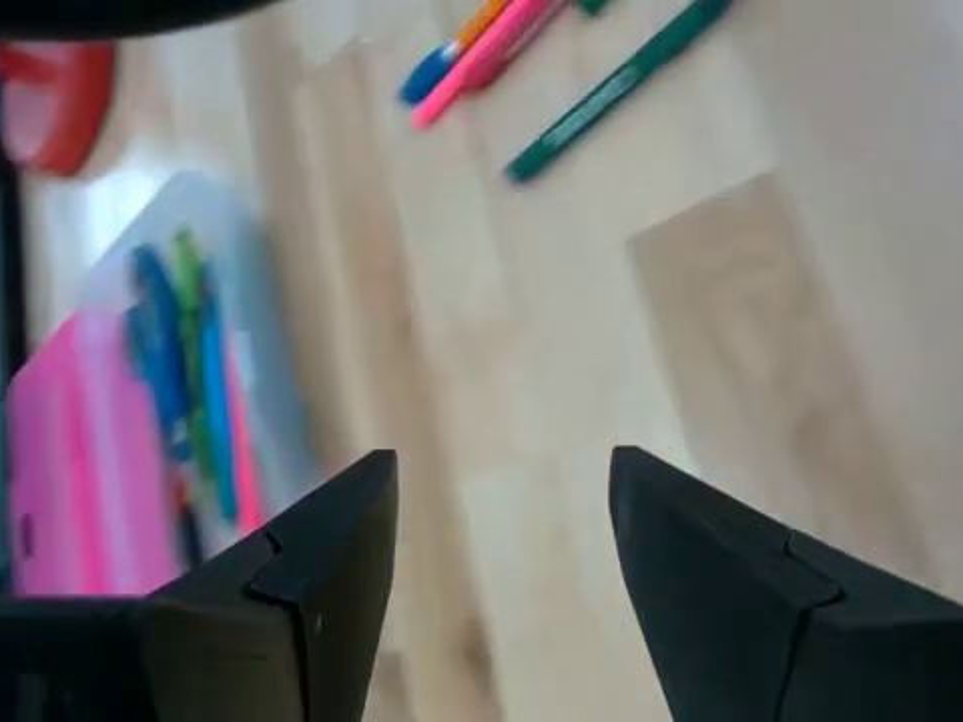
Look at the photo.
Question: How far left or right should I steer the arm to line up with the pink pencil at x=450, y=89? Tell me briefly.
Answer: My estimate is 1.0 cm to the left.

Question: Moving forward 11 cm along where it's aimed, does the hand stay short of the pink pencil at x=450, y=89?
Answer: Yes

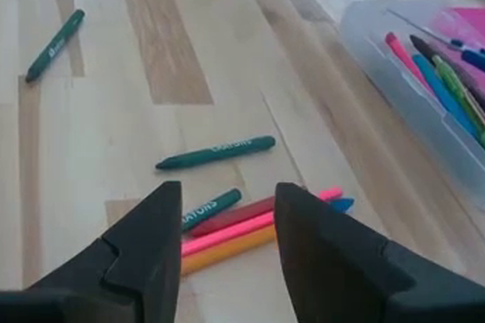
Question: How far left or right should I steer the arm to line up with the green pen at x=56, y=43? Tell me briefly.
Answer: My estimate is 10.3 cm to the left.

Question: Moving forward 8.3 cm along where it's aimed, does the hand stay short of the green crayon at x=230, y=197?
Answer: Yes

